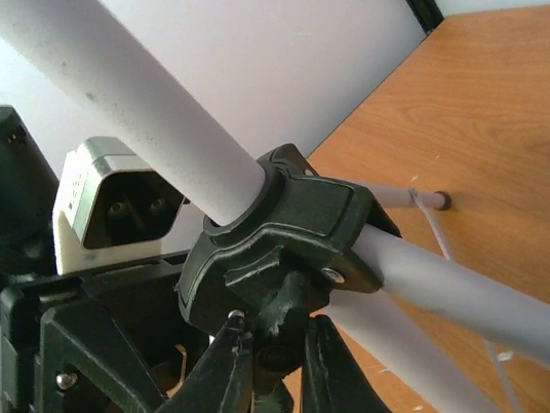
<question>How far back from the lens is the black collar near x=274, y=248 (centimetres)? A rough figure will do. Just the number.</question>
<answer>10</answer>
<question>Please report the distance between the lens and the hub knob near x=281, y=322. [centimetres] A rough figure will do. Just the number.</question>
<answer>9</answer>
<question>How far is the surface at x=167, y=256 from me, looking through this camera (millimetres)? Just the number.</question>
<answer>204</answer>
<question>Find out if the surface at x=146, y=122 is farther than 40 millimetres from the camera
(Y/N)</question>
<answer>Y</answer>
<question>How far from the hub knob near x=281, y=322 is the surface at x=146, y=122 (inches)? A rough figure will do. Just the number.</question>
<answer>2</answer>
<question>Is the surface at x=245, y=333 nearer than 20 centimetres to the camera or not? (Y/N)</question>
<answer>Y</answer>
